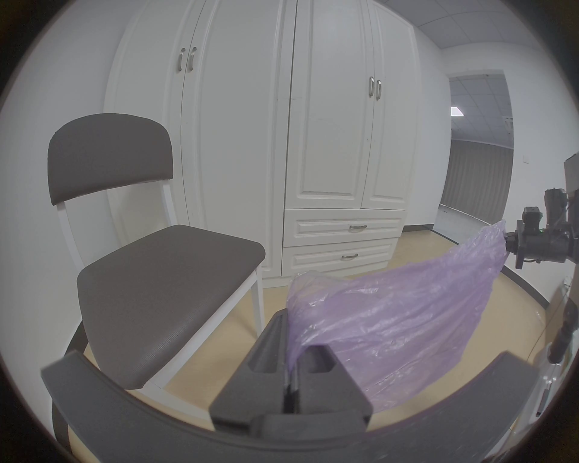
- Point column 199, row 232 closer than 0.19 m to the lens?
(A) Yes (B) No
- B
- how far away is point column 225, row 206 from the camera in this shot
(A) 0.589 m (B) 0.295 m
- A
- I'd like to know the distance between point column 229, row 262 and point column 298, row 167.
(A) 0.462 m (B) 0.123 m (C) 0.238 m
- A
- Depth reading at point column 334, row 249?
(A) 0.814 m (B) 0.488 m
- A
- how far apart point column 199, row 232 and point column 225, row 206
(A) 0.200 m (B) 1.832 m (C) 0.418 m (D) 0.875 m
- A
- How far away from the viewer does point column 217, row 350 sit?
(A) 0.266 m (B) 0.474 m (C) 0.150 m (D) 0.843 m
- B
